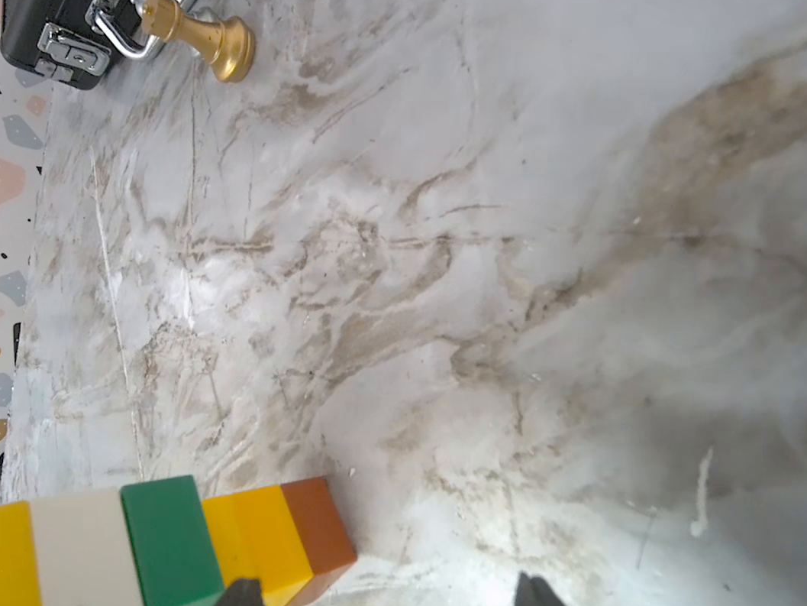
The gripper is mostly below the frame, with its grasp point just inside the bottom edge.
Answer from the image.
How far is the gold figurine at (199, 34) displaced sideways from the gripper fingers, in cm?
left 9.0
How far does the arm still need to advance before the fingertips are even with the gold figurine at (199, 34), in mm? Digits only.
202
